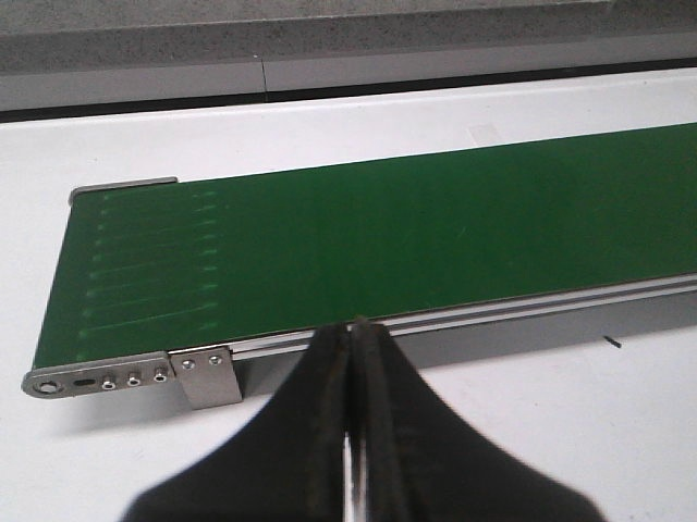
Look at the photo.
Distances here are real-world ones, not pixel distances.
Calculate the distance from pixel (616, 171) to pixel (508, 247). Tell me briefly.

The straight-line distance between pixel (616, 171) and pixel (508, 247) is 130 millimetres.

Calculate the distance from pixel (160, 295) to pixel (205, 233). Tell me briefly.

The straight-line distance between pixel (160, 295) and pixel (205, 233) is 57 millimetres.

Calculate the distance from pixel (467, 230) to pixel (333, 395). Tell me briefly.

The straight-line distance between pixel (467, 230) and pixel (333, 395) is 307 millimetres.

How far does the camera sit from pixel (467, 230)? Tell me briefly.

The camera is separated from pixel (467, 230) by 381 millimetres.

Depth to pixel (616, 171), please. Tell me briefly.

The camera is separated from pixel (616, 171) by 425 millimetres.

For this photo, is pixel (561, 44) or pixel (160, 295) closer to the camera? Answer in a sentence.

Weighing pixel (561, 44) against pixel (160, 295) for camera distance, the nearer is pixel (160, 295).

